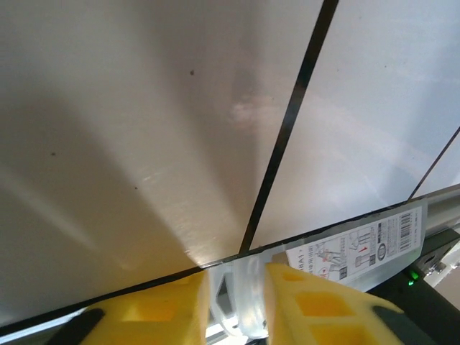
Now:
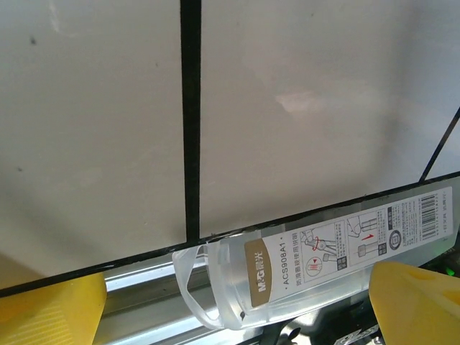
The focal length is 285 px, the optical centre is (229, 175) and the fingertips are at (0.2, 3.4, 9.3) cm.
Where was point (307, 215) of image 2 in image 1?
[323, 231]
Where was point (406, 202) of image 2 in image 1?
[391, 219]
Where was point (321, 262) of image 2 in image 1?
[328, 272]
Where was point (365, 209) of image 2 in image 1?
[362, 225]
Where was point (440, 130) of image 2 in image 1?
[431, 159]
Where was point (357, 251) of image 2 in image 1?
[355, 262]
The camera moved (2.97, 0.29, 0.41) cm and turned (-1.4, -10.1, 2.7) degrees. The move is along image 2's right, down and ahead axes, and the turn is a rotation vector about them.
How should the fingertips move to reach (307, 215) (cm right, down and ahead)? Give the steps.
Same point in image 1: (323, 231)
Lens distortion: small
With the camera's turn undone = (323, 231) rotated by (1.4, 10.1, -2.7) degrees = (385, 222)
Disparity in x = 385 - 307 = 78 px
Pixels from centre = 385 - 229 = 156 px
Depth = (focal length * move right - pixels from centre * move ahead) / disparity = (285 * 2.97 - 156 * 0.41) / 78 = (846.45 - 63.96) / 78 = 782.49 / 78 = 10.0 cm
Right of the camera = (x - centre x) * depth / focal length = (307 - 229) * 10.0 / 285 = 2.7 cm
Down from the camera = (y - centre y) * depth / focal length = (215 - 175) * 10.0 / 285 = 1.4 cm
From the fingertips = (right, down, depth) - fingertips = (2.7, 1.4, 10.0) - (0.2, 3.4, 9.3) = (2.5, -2.0, 0.7) cm
Between the fingers? no
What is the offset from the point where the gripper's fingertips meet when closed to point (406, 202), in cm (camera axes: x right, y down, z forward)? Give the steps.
Same point in image 1: (391, 219)
Lens distortion: small
With the camera's turn undone = (391, 219) rotated by (1.4, 10.1, -2.7) degrees = (467, 207)
Disparity in x = 467 - 406 = 61 px
Pixels from centre = 467 - 229 = 238 px
Depth = (focal length * move right - pixels from centre * move ahead) / disparity = (285 * 2.97 - 238 * 0.41) / 61 = (846.45 - 97.58) / 61 = 748.87 / 61 = 12.3 cm
Right of the camera = (x - centre x) * depth / focal length = (406 - 229) * 12.3 / 285 = 7.6 cm
Down from the camera = (y - centre y) * depth / focal length = (202 - 175) * 12.3 / 285 = 1.2 cm
From the fingertips = (right, down, depth) - fingertips = (7.6, 1.2, 12.3) - (0.2, 3.4, 9.3) = (7.4, -2.2, 3.0) cm
Between the fingers? no
